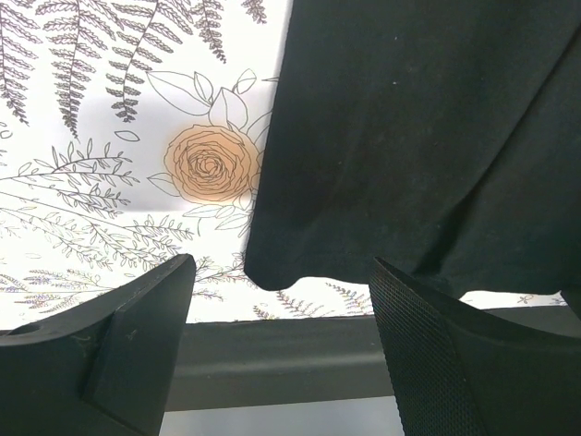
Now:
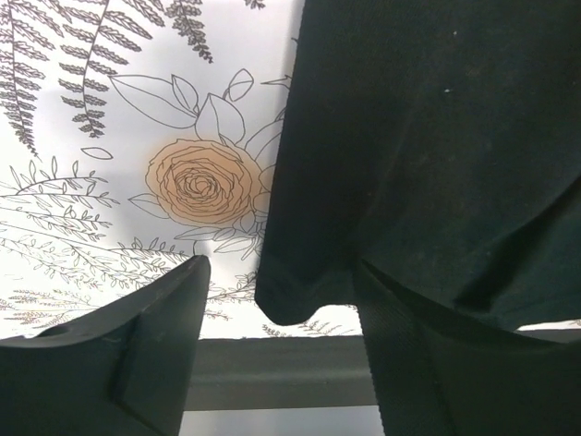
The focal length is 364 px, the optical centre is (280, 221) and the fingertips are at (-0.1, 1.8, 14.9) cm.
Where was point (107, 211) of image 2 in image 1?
[128, 189]
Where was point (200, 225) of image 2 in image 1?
[206, 203]
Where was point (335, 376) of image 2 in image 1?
[319, 364]
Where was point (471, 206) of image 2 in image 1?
[421, 181]
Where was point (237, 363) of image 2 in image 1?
[228, 351]
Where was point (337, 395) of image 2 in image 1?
[321, 388]
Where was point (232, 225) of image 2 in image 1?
[232, 203]
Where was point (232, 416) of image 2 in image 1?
[217, 415]
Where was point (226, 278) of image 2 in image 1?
[224, 256]
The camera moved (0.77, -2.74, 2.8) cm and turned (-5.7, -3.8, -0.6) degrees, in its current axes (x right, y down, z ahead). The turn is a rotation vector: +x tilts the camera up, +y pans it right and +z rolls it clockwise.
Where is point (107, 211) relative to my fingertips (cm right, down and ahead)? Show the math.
Match in image 1: (128, 189)
Lens distortion: small
Without the rotation = (128, 189) rotated by (5.7, 3.8, 0.6) degrees = (154, 152)
Disparity in y = 152 - 211 = -59 px
Pixels from centre = 152 - 221 = -69 px
Depth = (focal length * move down - pixels from centre * move ahead) / disparity = (364 * (-2.74) - (-69) * 2.8) / (-59) = (-997.36 - (-193.2)) / (-59) = -804.16 / (-59) = 13.6 cm
Right of the camera = (x - centre x) * depth / focal length = (107 - 280) * 13.6 / 364 = -6.5 cm
Down from the camera = (y - centre y) * depth / focal length = (211 - 221) * 13.6 / 364 = -0.4 cm
From the fingertips = (right, down, depth) - fingertips = (-6.5, -0.4, 13.6) - (-0.1, 1.8, 14.9) = (-6.4, -2.2, -1.3) cm
Between the fingers? no
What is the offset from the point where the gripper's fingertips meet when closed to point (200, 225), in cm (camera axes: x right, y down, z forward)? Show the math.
Match in image 1: (206, 203)
Lens distortion: small
Without the rotation = (206, 203) rotated by (5.7, 3.8, 0.6) degrees = (231, 166)
Disparity in y = 166 - 225 = -59 px
Pixels from centre = 166 - 221 = -55 px
Depth = (focal length * move down - pixels from centre * move ahead) / disparity = (364 * (-2.74) - (-55) * 2.8) / (-59) = (-997.36 - (-154)) / (-59) = -843.36 / (-59) = 14.3 cm
Right of the camera = (x - centre x) * depth / focal length = (200 - 280) * 14.3 / 364 = -3.1 cm
Down from the camera = (y - centre y) * depth / focal length = (225 - 221) * 14.3 / 364 = 0.2 cm
From the fingertips = (right, down, depth) - fingertips = (-3.1, 0.2, 14.3) - (-0.1, 1.8, 14.9) = (-3.0, -1.6, -0.6) cm
Between the fingers? maybe
